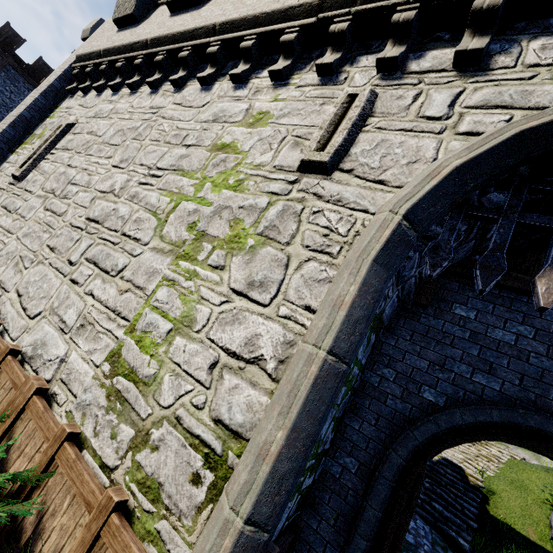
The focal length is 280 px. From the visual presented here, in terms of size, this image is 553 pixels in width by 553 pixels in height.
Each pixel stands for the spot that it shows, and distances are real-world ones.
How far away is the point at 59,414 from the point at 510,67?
6.84 metres

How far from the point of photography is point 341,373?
2.35 meters

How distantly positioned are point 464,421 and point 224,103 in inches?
262

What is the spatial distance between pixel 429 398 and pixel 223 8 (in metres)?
9.23

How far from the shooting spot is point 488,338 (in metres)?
4.29

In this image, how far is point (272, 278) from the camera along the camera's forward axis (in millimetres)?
3146

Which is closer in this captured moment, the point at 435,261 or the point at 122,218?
the point at 435,261

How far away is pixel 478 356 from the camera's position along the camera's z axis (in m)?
4.23

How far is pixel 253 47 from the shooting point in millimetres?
5466

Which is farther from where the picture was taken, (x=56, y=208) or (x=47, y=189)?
(x=47, y=189)

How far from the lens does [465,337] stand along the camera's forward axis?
440 centimetres

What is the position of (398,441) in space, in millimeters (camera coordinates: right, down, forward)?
(1736, 2340, 3950)

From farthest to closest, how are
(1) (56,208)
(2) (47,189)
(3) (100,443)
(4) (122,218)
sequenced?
1. (2) (47,189)
2. (1) (56,208)
3. (4) (122,218)
4. (3) (100,443)

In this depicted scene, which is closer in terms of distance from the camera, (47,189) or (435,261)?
(435,261)

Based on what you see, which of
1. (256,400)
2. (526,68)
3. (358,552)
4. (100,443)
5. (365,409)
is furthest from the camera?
(365,409)

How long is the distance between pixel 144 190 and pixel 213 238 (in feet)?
7.42

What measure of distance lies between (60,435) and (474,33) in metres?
6.84

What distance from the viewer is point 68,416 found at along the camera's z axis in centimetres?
332

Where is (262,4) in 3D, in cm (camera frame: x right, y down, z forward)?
(-29, -563, 577)

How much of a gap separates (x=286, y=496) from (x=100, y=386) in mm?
2538

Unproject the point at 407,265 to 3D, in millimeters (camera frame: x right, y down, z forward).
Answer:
(1773, -147, 3765)

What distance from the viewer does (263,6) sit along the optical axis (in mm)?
5704

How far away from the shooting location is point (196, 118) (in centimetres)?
563
